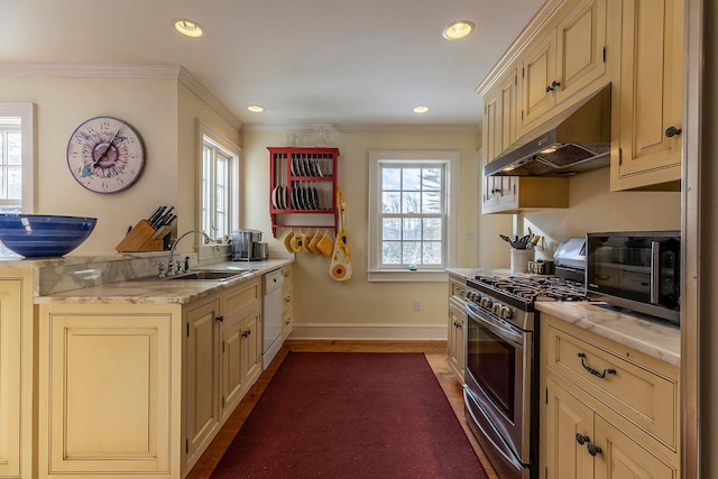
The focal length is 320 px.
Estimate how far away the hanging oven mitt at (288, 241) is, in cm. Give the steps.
Opposite edges: (290, 230), (290, 253)
True size ≈ 25.5 cm
Size in the image = 253 − 230 = 23 px
Distance = focal length × true size / size in the image = 320 × 25.5 / 23 = 354.8 cm
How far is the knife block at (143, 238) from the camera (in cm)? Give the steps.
Opposite edges: (115, 247), (163, 246)
True size ≈ 33.4 cm
Size in the image = √((163 − 115)² + (247 − 246)²) = 48 px
Distance = focal length × true size / size in the image = 320 × 33.4 / 48 = 222.7 cm
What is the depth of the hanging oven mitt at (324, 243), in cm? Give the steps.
Opposite edges: (326, 231), (326, 256)
True size ≈ 27.5 cm
Size in the image = 256 − 231 = 25 px
Distance = focal length × true size / size in the image = 320 × 27.5 / 25 = 352.0 cm
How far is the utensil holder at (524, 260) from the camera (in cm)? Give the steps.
Opposite edges: (522, 249), (522, 273)
True size ≈ 18.7 cm
Size in the image = 273 − 249 = 24 px
Distance = focal length × true size / size in the image = 320 × 18.7 / 24 = 249.3 cm
